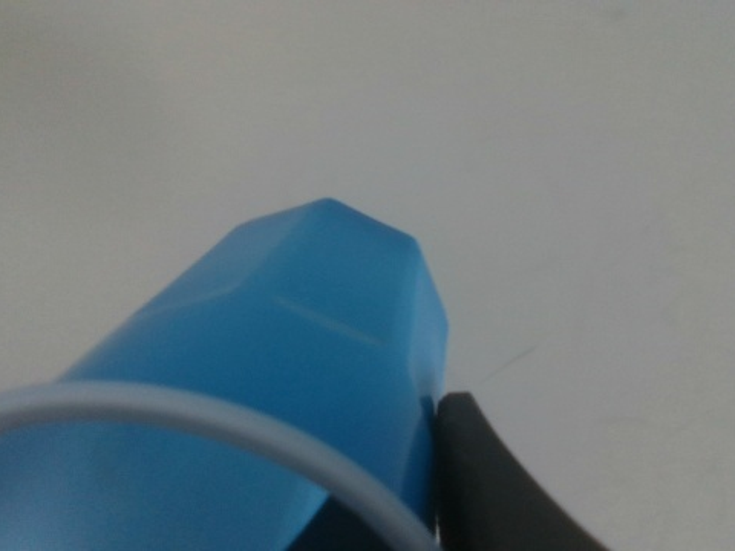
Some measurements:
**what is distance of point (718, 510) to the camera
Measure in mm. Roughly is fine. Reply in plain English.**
It's about 228 millimeters away.

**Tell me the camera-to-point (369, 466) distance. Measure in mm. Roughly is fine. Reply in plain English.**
93 millimeters or so.

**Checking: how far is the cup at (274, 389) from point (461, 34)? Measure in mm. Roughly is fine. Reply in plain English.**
That's roughly 114 millimeters.

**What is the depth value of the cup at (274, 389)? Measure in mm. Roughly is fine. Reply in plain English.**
I'd say 139 millimeters.

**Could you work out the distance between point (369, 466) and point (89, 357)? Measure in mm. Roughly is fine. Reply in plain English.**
I get 142 millimeters.

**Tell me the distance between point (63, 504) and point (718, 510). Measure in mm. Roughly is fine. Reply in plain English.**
roughly 201 millimeters

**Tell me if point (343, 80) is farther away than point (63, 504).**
Yes

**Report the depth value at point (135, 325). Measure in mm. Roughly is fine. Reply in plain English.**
193 millimeters from the camera.

